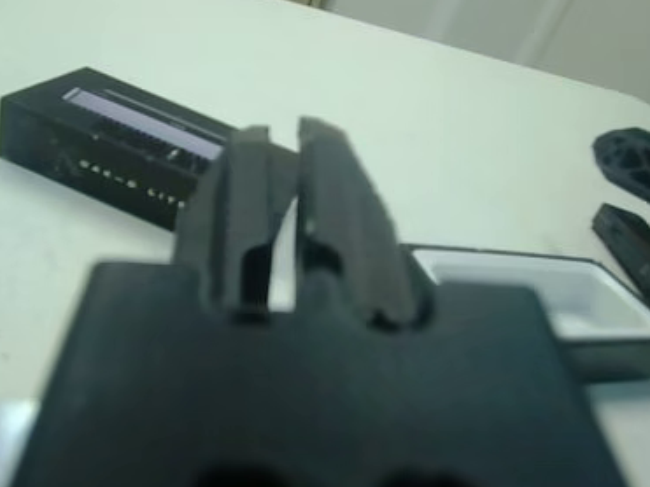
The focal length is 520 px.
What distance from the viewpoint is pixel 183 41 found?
0.362 metres

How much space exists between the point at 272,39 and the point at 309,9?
198 millimetres

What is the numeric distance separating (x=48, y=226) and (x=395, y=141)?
237mm

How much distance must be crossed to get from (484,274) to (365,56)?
36.7 centimetres

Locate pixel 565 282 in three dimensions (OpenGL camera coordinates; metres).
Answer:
(0.096, -0.015, -0.221)

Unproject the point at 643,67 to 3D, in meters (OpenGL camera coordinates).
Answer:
(1.532, 0.852, -2.538)

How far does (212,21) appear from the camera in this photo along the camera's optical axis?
431mm

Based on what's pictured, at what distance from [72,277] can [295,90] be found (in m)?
0.246

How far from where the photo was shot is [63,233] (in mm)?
163

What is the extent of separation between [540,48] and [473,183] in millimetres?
3141

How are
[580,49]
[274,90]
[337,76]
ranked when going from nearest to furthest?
1. [274,90]
2. [337,76]
3. [580,49]

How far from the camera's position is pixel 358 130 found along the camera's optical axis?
1.095 ft

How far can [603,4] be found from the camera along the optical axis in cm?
271.5

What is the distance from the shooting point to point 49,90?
182 millimetres

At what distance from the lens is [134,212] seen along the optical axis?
180 millimetres

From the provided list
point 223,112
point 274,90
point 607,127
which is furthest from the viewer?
point 607,127

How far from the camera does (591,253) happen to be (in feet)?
1.008

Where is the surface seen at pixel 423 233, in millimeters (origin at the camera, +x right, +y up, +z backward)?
(46, 5, -253)

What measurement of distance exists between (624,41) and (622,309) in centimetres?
295.5

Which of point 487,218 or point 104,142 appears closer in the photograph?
point 104,142

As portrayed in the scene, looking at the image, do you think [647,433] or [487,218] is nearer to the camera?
[647,433]

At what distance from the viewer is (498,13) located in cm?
285.7

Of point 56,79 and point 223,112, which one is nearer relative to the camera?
point 56,79
